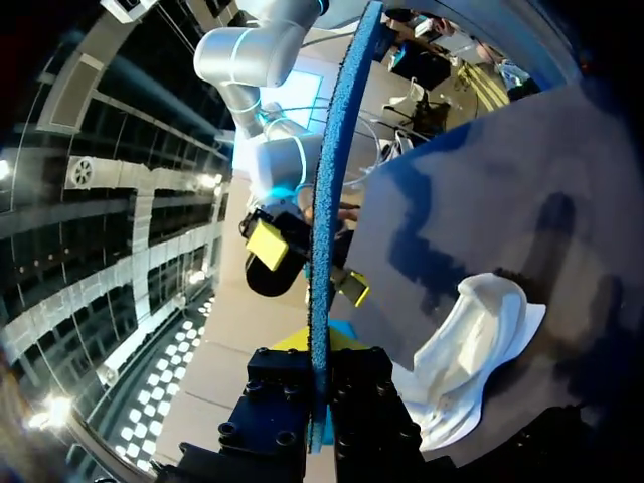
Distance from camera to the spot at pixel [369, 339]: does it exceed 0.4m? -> Yes
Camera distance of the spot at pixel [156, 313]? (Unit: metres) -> Looks like 4.676m.
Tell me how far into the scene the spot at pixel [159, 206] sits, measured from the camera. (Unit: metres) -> It's roughly 4.227m from the lens.
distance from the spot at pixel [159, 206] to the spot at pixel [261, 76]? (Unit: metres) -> I'd say 5.674m.
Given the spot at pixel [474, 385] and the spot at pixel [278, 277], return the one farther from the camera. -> The more distant is the spot at pixel [278, 277].
